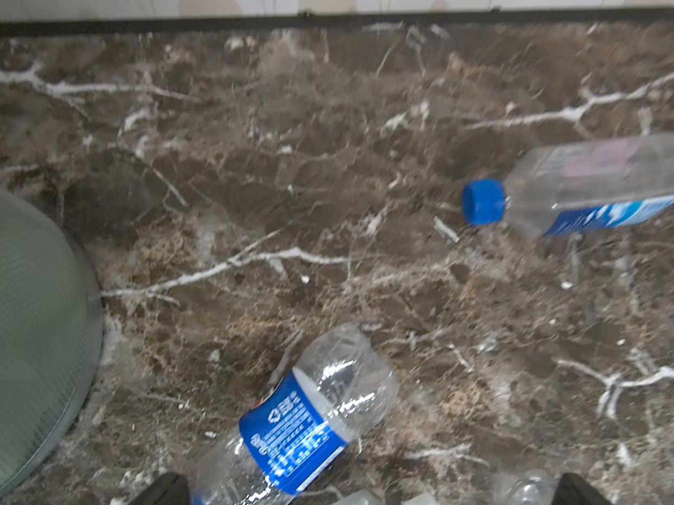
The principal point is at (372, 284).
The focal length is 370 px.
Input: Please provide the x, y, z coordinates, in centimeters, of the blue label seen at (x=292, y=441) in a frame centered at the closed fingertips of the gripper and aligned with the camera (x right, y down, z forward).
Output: (-4.2, 2.8, 10.8)
